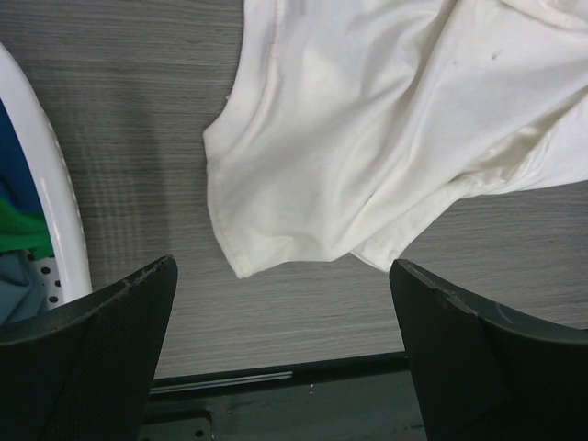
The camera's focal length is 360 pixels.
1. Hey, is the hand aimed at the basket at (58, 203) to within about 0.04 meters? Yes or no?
no
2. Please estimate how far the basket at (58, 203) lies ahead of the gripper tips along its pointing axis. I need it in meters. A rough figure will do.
about 0.03 meters
